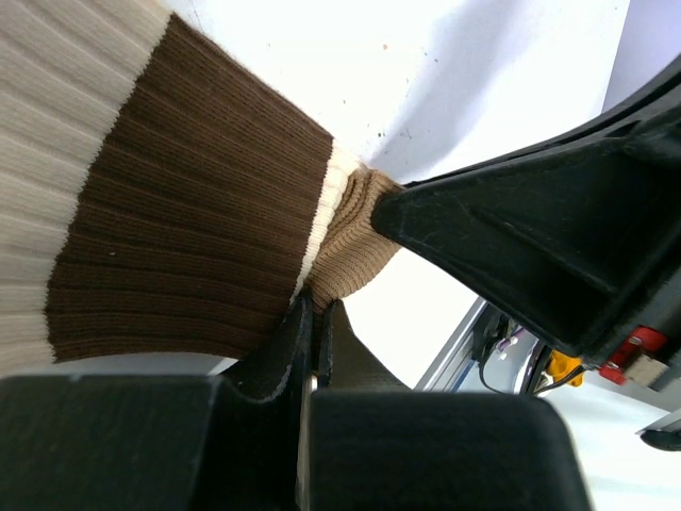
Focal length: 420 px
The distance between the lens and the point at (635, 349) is 11.6 centimetres.
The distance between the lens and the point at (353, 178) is 14.6 centimetres.
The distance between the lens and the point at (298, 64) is 12.2 centimetres.
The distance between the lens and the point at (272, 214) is 12.4 centimetres.
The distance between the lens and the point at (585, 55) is 35.4 centimetres.
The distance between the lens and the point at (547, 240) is 12.9 centimetres.
